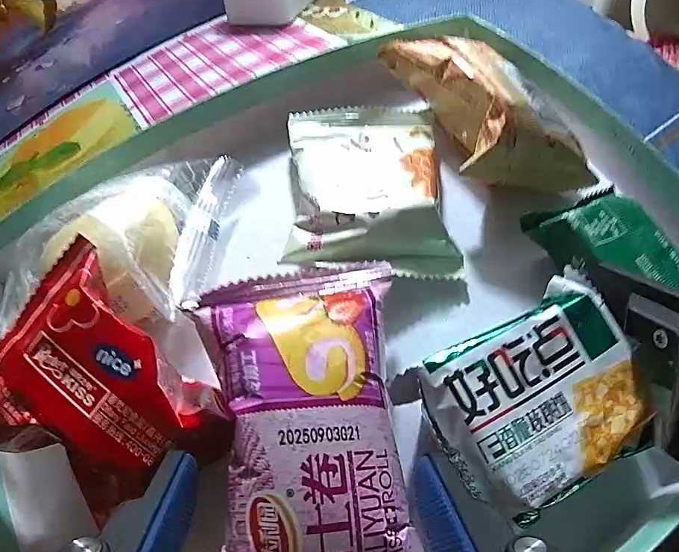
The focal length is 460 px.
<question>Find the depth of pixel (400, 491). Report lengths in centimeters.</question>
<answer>Pixel (400, 491) sits about 10.5 centimeters away.</answer>
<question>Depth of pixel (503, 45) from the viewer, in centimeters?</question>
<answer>The depth is 21.6 centimeters.</answer>
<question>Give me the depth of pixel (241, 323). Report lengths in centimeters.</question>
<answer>About 11.9 centimeters.</answer>
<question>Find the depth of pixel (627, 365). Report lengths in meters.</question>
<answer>Around 0.115 meters.</answer>
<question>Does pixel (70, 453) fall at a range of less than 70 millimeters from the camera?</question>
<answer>No.</answer>
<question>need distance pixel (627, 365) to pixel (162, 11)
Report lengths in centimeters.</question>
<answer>That's roughly 35.6 centimeters.</answer>
